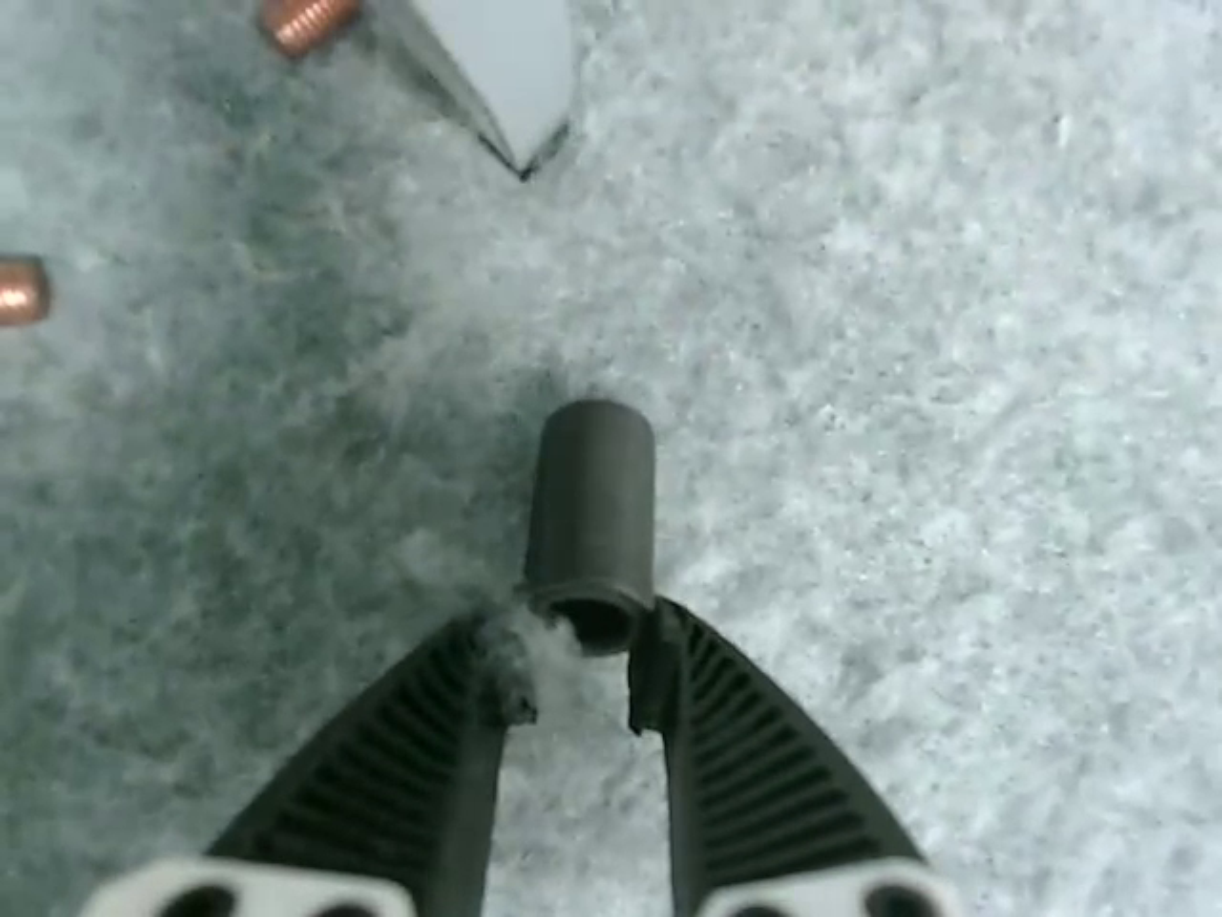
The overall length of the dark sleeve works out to 0.036 m.
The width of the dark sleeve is 0.017 m.
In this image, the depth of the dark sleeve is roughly 0.112 m.
